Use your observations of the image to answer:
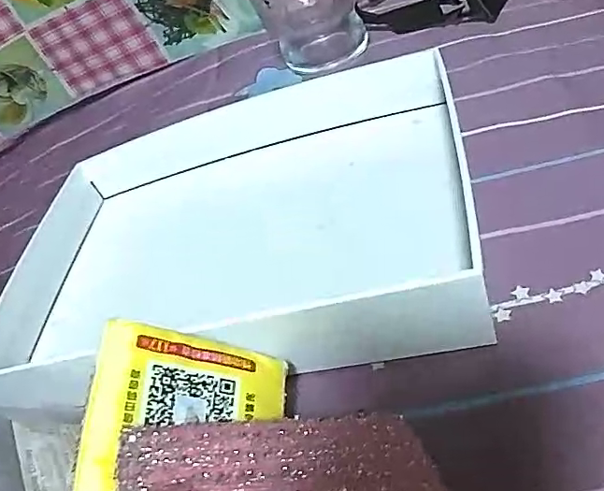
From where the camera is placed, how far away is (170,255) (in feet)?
1.117

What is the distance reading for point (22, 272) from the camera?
0.332 metres

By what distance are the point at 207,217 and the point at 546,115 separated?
0.700 ft

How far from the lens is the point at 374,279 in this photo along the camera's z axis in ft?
0.860

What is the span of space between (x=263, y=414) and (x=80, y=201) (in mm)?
274

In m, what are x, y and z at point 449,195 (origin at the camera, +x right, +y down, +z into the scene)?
(0.074, -0.027, 0.286)

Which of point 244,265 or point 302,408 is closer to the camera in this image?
point 302,408

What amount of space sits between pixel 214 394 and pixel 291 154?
8.26 inches

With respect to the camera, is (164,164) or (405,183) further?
(164,164)

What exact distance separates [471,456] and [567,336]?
0.204 feet

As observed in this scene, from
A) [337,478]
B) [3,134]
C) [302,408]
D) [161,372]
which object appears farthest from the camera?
[3,134]

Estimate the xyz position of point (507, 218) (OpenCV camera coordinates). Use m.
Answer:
(0.096, -0.015, 0.261)

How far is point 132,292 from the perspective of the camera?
0.328 m

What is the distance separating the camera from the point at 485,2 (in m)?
0.422

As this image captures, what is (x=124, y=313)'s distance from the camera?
0.315m

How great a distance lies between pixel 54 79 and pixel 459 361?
598mm

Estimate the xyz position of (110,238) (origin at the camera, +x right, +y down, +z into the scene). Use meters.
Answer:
(-0.132, -0.008, 0.385)

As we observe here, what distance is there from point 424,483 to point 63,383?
0.570ft

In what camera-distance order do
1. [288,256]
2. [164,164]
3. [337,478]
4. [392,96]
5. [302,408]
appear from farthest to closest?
[164,164] → [392,96] → [288,256] → [302,408] → [337,478]

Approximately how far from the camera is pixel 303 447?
0.551ft

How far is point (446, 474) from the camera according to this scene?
0.181m

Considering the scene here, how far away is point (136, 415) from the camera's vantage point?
7.01 inches

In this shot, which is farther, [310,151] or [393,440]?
[310,151]
